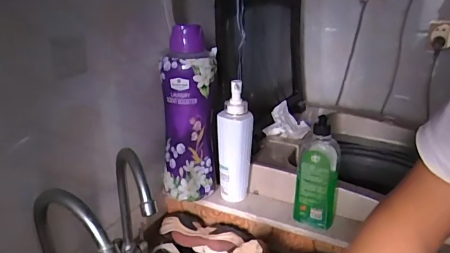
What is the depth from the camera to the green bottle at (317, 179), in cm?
71.8
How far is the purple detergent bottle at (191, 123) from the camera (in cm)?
78.8
